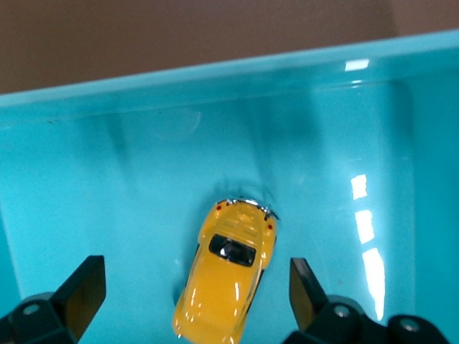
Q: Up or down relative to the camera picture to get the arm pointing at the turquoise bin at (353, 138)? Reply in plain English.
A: In the wrist camera frame, the gripper points at the turquoise bin by going up.
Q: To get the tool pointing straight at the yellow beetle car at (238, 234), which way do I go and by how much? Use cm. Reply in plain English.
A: To line the gripper up with the yellow beetle car, it should move 2.1 cm right and 0.9 cm up.
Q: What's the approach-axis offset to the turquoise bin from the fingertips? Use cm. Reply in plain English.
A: Along the gripper's pointing direction, the turquoise bin lies ahead of the fingertips by 2.6 cm.
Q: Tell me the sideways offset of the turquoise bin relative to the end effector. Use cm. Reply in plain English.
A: Compared with the fingertips, the turquoise bin sits off to the side by 8.8 cm right.
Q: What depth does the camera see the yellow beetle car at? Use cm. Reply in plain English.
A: The estimated depth of the yellow beetle car from the camera is 18.2 cm.
